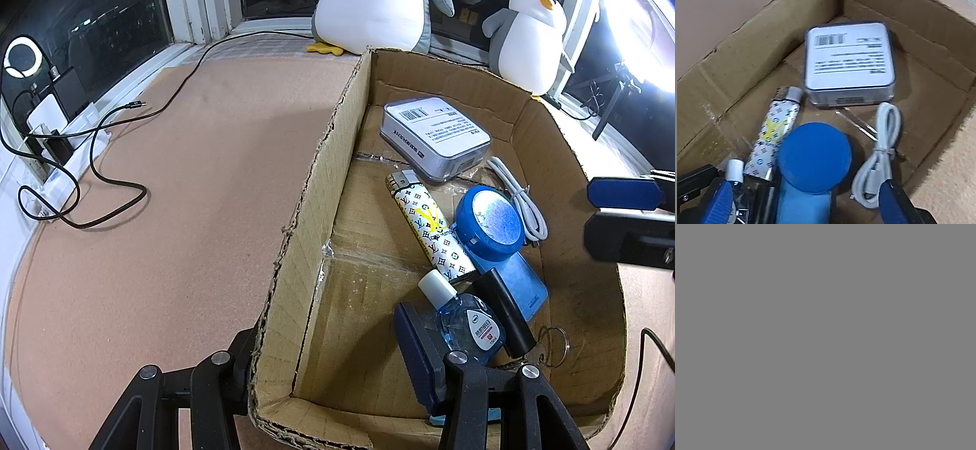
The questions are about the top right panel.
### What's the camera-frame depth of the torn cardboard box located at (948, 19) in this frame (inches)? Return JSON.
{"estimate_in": 6.7}

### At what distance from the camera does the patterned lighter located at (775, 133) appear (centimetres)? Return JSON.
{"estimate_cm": 20.6}

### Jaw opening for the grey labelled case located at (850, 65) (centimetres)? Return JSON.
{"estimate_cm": 6.9}

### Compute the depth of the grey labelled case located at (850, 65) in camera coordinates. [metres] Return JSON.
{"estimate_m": 0.201}

